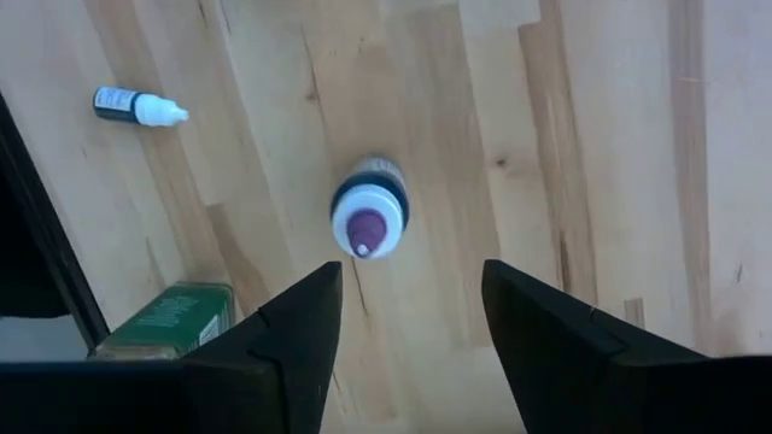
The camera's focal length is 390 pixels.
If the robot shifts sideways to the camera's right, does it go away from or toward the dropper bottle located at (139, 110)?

away from

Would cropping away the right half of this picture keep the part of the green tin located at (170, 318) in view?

yes

